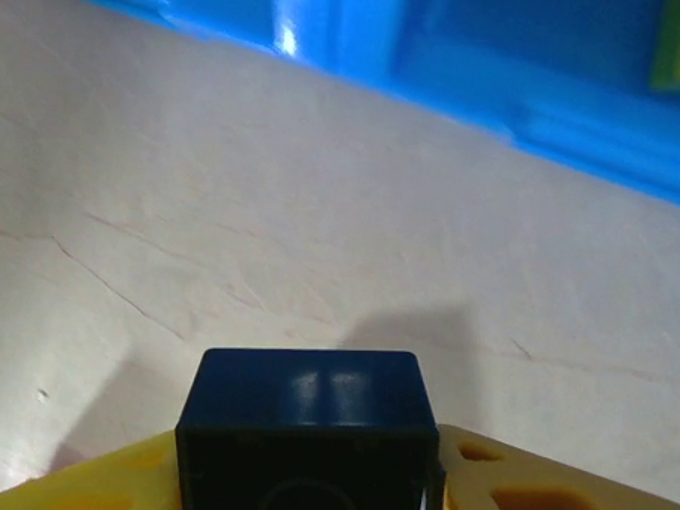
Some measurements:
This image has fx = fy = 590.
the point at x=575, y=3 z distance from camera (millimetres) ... 165
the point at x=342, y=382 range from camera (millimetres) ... 87
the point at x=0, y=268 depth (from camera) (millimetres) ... 209
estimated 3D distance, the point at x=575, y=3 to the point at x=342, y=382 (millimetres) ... 134
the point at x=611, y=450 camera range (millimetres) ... 191
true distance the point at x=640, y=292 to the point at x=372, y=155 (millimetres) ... 90
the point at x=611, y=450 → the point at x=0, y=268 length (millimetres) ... 217
